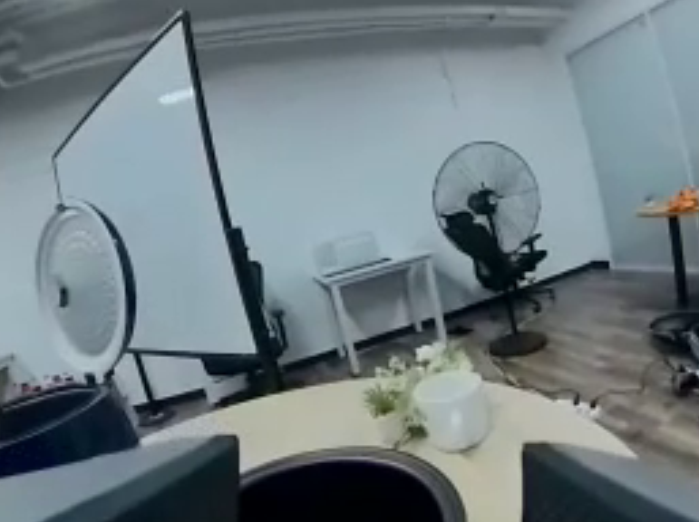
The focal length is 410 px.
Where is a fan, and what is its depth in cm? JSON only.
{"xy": [482, 194], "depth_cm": 266.3}
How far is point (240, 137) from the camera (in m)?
3.21
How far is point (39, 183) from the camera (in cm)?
274.1
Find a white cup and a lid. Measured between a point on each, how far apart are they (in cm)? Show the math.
White cup: pixel (452, 403), depth ≈ 51.7 cm
Lid: pixel (82, 267), depth ≈ 52.3 cm
Difference across the image ≈ 56.0 cm
Depth difference = 52.3 − 51.7 = 0.6 cm
Straight-line distance = √(difference across the image² + depth difference²) = √(56.0² + 0.6²) = 56.0 cm
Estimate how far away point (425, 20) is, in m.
3.34
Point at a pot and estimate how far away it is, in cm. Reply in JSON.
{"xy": [330, 515], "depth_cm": 33.1}
